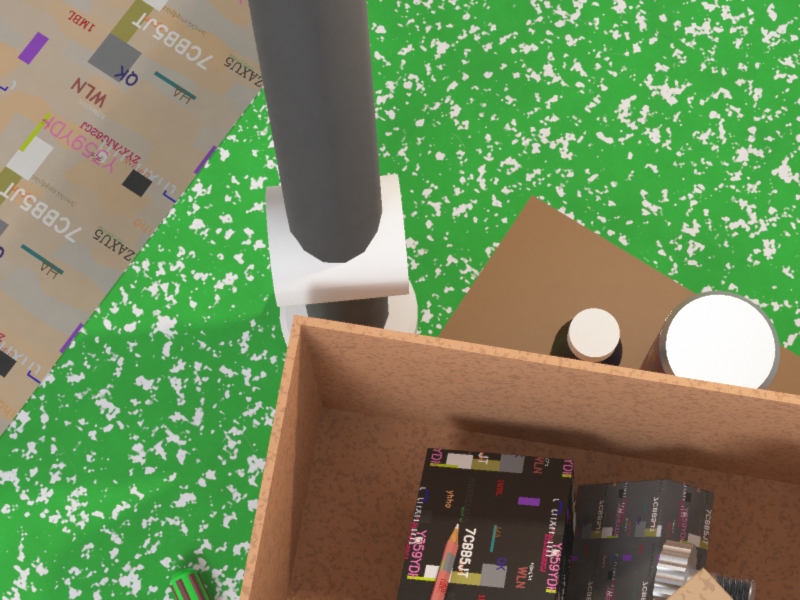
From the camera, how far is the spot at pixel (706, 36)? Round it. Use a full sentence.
The estimated depth of the spot at pixel (706, 36) from the camera is 121 cm.

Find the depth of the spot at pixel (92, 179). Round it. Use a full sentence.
Looking through the camera, the spot at pixel (92, 179) is about 187 cm away.

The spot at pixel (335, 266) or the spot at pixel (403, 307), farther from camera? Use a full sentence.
Of the spot at pixel (335, 266) and the spot at pixel (403, 307), the one farther from the camera is the spot at pixel (403, 307).

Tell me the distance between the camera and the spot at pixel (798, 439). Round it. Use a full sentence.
The range from the camera to the spot at pixel (798, 439) is 99 cm.

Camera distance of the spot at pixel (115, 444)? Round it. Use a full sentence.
From the viewpoint of this photo, the spot at pixel (115, 444) is 114 cm away.

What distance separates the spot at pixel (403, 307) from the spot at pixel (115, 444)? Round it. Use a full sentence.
Measured point to point, the spot at pixel (403, 307) and the spot at pixel (115, 444) are 21 cm apart.

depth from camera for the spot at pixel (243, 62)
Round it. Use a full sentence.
The spot at pixel (243, 62) lies at roughly 191 cm from the camera.

